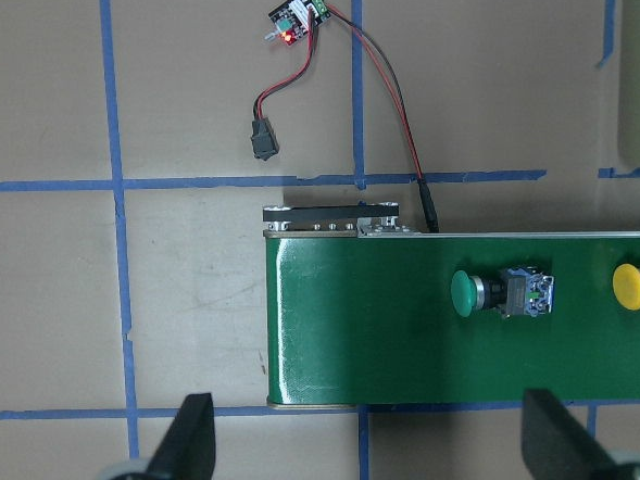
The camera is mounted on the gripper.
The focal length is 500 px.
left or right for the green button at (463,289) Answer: right
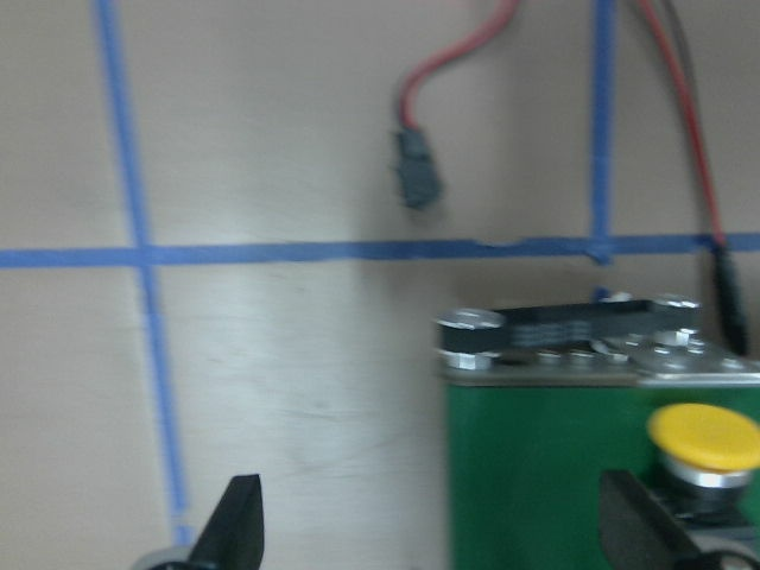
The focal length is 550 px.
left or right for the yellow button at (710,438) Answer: right
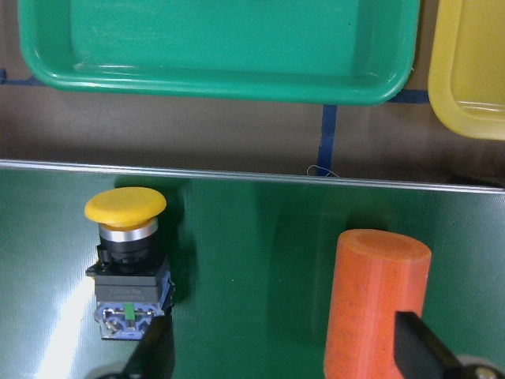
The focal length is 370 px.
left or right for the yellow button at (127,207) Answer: left
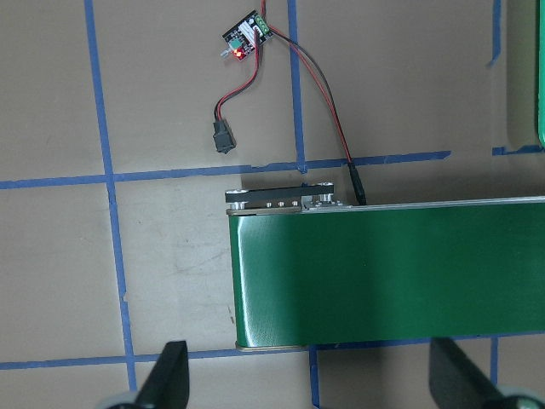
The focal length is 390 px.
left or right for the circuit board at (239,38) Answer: left
